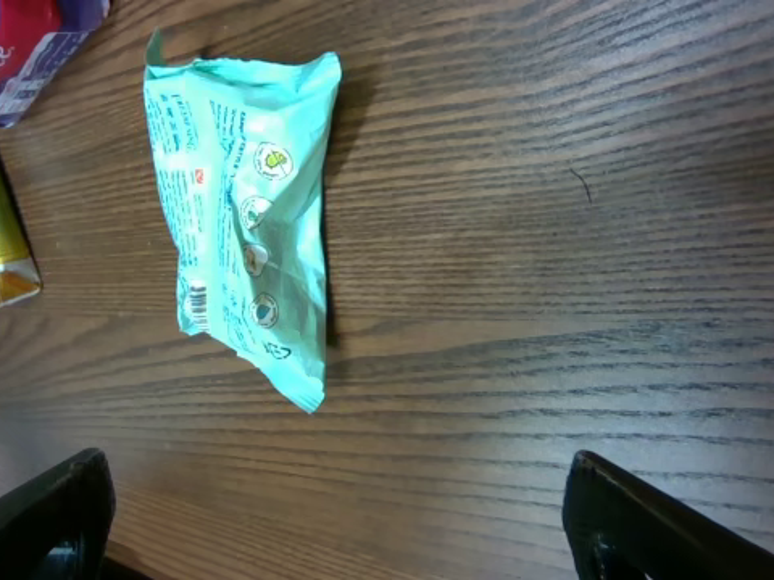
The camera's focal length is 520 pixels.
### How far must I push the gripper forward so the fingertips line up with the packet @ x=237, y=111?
3.7 inches from the fingertips.

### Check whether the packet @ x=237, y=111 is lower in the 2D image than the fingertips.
No.

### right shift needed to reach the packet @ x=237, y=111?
no

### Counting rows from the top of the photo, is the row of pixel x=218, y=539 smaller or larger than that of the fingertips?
The row number is larger for pixel x=218, y=539.

